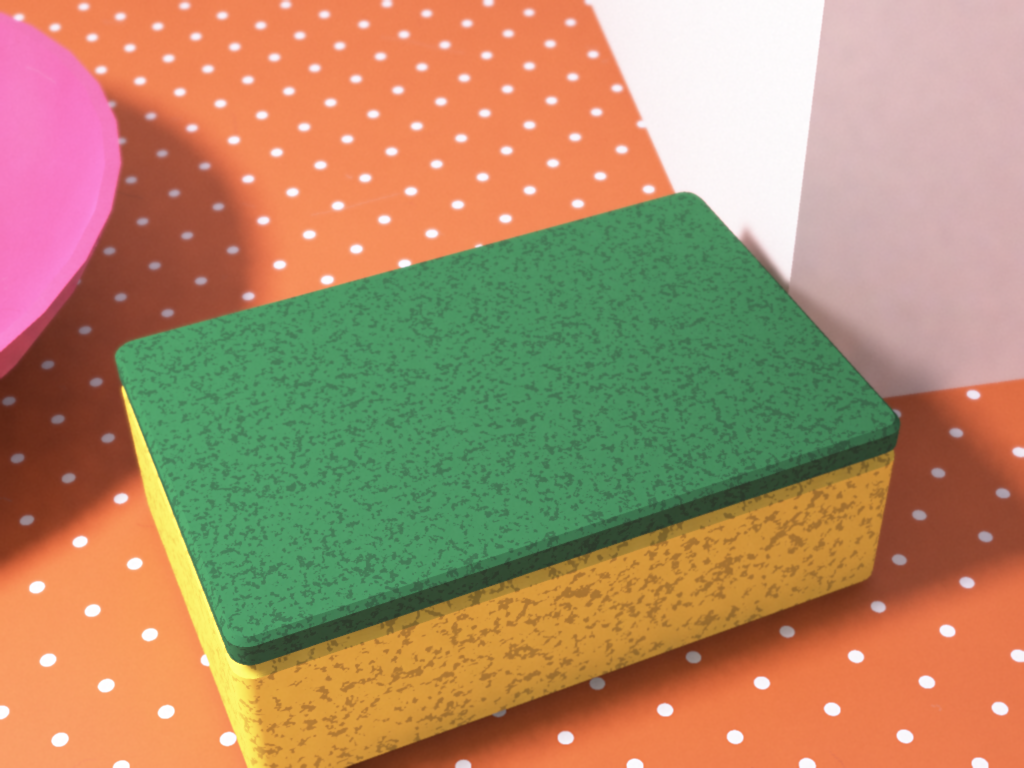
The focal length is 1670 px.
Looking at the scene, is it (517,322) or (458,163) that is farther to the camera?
(458,163)

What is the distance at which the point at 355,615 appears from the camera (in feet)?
0.781

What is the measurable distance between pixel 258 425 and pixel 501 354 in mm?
42

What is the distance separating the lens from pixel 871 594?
0.287 m

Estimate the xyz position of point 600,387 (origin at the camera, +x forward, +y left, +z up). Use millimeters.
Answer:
(271, -14, -1)

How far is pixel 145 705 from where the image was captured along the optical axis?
10.68 inches

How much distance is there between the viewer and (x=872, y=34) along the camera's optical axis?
0.269m

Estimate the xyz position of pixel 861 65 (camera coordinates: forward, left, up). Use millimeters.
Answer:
(272, -57, 52)

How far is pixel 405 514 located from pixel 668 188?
0.495ft

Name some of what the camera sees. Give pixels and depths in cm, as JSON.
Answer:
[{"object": "sponge", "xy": [499, 475], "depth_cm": 25.7}]

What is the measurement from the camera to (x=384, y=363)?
10.89 inches

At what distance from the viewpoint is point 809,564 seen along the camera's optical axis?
0.277 meters

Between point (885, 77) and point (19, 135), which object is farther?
point (19, 135)

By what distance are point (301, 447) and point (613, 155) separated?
0.497 feet

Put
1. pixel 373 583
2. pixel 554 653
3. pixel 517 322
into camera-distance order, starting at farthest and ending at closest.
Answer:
pixel 517 322
pixel 554 653
pixel 373 583

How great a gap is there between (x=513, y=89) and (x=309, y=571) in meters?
0.197

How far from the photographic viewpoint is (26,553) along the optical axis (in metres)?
0.297

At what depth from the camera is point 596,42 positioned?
42.6 centimetres
